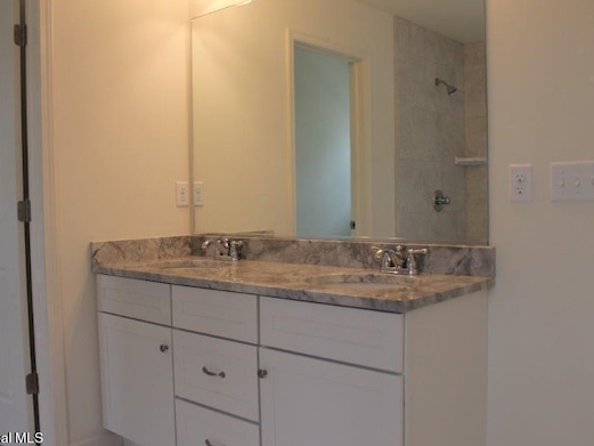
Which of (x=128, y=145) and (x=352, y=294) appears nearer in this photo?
(x=352, y=294)

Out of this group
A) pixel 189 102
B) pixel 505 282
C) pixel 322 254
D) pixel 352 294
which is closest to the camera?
pixel 352 294

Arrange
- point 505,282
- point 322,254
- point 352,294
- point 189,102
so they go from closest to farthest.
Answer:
point 352,294
point 505,282
point 322,254
point 189,102

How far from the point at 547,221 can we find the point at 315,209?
0.91 metres

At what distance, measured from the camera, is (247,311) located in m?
1.77

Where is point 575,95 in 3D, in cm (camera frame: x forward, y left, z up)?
(165, -80, 37)

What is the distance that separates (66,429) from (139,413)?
32cm

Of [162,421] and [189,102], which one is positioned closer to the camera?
[162,421]

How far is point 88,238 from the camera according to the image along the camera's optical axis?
231 centimetres

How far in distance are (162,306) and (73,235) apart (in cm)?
51

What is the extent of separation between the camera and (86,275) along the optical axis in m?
2.31

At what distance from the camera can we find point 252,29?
2499 millimetres

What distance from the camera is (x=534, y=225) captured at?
173 cm

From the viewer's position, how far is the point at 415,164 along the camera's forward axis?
79.2 inches

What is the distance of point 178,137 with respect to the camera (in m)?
2.63

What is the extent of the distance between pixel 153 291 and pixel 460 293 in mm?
1103

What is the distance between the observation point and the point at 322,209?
90.2 inches

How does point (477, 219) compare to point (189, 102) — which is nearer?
point (477, 219)

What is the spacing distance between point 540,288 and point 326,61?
46.7 inches

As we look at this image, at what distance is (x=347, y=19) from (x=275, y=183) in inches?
29.4

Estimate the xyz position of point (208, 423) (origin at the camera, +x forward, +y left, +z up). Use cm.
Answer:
(193, 30, -68)

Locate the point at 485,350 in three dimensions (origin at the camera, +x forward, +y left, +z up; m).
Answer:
(1.82, -0.60, -0.41)

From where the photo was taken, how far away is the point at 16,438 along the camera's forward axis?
2.32 meters
